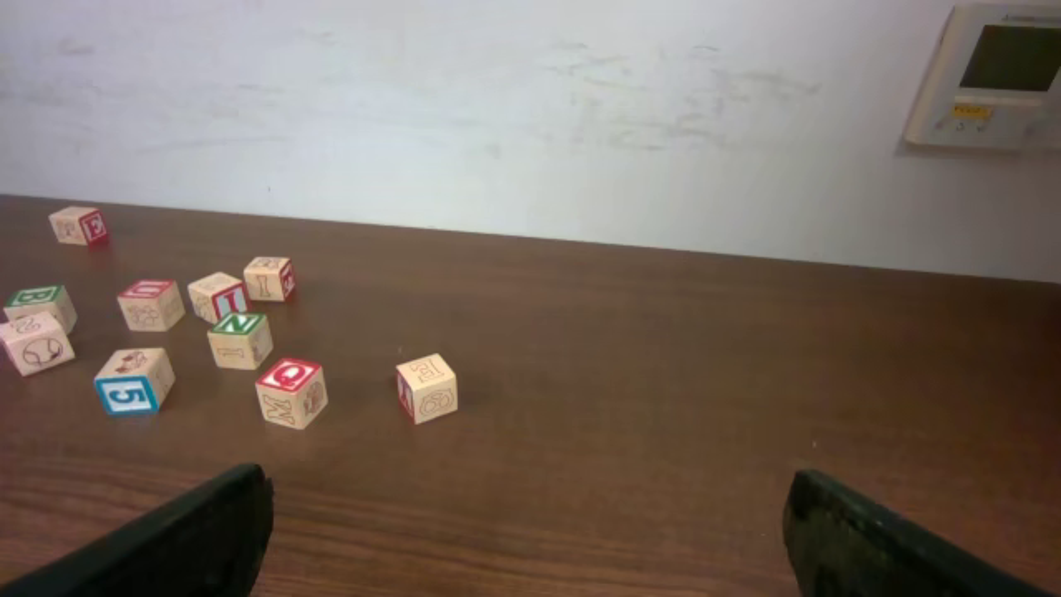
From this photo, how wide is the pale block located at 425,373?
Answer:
~37 mm
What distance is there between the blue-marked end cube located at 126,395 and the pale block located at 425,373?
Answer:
~188 mm
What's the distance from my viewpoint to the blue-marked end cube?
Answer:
~338 mm
